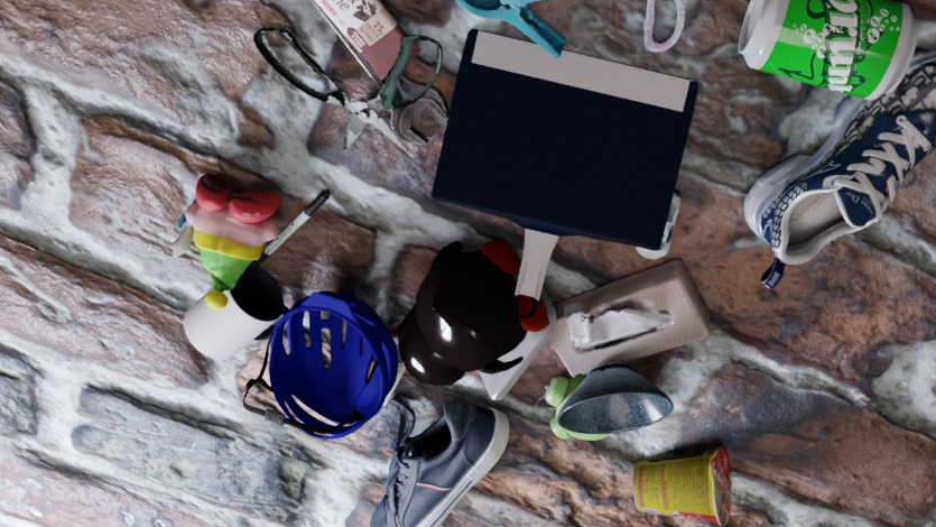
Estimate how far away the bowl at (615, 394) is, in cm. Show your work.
Opposite edges: (557, 419), (669, 398)
Physical size ~ 13.5 cm
Apparent size = sqrt((669 - 557)**2 + (419 - 398)**2) = 114 px
Focal length ~ 1030 px
Distance = focal length * physical size / apparent size = 1030 * 13.5 / 114 = 122.0 cm
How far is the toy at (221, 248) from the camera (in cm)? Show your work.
Opposite edges: (258, 191), (209, 306)
Physical size ~ 14.1 cm
Apparent size = sqrt((258 - 209)**2 + (306 - 191)**2) = 125 px
Distance = focal length * physical size / apparent size = 1030 * 14.1 / 125 = 116.2 cm
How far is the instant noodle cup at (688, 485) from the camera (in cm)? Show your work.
Opposite edges: (633, 485), (731, 485)
Physical size ~ 12.7 cm
Apparent size = 731 - 633 = 98 px
Distance = focal length * physical size / apparent size = 1030 * 12.7 / 98 = 133.5 cm
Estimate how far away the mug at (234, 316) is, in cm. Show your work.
Opposite edges: (190, 344), (279, 285)
Physical size ~ 12.9 cm
Apparent size = sqrt((279 - 190)**2 + (344 - 285)**2) = 107 px
Distance = focal length * physical size / apparent size = 1030 * 12.9 / 107 = 124.2 cm
